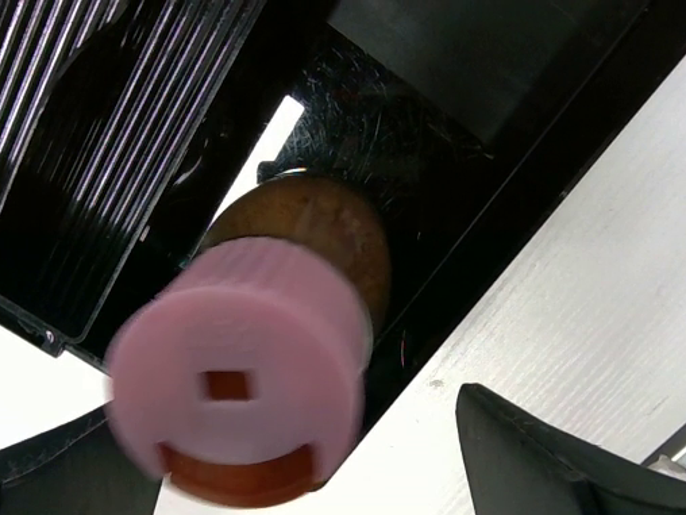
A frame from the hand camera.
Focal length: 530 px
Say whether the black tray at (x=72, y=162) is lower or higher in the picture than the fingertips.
Higher.
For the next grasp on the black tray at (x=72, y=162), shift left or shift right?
Left.
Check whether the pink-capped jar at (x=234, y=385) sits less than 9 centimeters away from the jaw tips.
Yes.
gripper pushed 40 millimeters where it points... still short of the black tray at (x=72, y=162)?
Yes.
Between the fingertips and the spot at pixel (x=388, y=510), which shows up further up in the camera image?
The fingertips.
